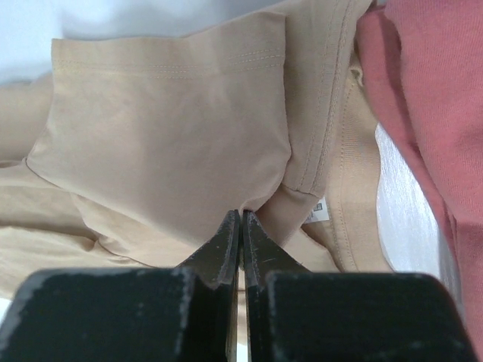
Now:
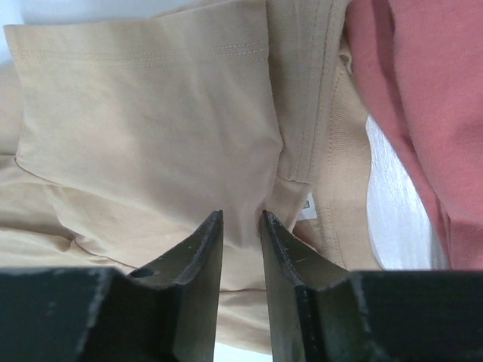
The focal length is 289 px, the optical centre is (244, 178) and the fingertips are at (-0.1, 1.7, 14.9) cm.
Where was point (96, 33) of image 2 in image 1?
[129, 47]
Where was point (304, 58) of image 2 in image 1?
[318, 66]
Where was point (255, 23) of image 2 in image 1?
[274, 32]
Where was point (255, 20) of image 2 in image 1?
[274, 29]
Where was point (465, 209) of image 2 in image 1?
[469, 210]
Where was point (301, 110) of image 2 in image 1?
[312, 117]
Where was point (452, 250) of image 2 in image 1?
[458, 251]
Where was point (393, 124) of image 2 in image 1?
[400, 132]
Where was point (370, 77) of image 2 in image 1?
[379, 89]
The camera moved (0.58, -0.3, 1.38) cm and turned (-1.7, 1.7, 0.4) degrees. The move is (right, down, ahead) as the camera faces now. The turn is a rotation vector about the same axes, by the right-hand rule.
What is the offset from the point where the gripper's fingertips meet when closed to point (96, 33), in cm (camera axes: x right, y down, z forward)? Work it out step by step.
Same point in image 1: (129, 47)
Lens distortion: small, but the parallax is too slight for a reliable depth
Estimated depth ≈ 17.7 cm
Right of the camera = (x − centre x) × depth ÷ focal length = (96 − 244) × 17.7 ÷ 289 = -9.1 cm
Down from the camera = (y − centre y) × depth ÷ focal length = (33 − 178) × 17.7 ÷ 289 = -8.9 cm
From the fingertips = (right, down, depth) − fingertips = (-9.1, -8.9, 17.7) − (-0.1, 1.7, 14.9) = (-9.0, -10.6, 2.8) cm
Would closing now pinch that exact spot? no
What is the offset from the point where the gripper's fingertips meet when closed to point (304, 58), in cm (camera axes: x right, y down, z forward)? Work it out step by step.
Same point in image 1: (318, 66)
Lens distortion: small
With the camera's turn undone = (318, 66) rotated by (1.7, -1.7, -0.4) degrees = (309, 56)
Parallax in x = 309 − 304 = 5 px, too small to triangulate
Estimated depth ≈ 15.1 cm
Right of the camera = (x − centre x) × depth ÷ focal length = (304 − 244) × 15.1 ÷ 289 = 3.1 cm
Down from the camera = (y − centre y) × depth ÷ focal length = (58 − 178) × 15.1 ÷ 289 = -6.3 cm
From the fingertips = (right, down, depth) − fingertips = (3.1, -6.3, 15.1) − (-0.1, 1.7, 14.9) = (3.2, -8.0, 0.2) cm
Would closing now pinch that exact spot? no
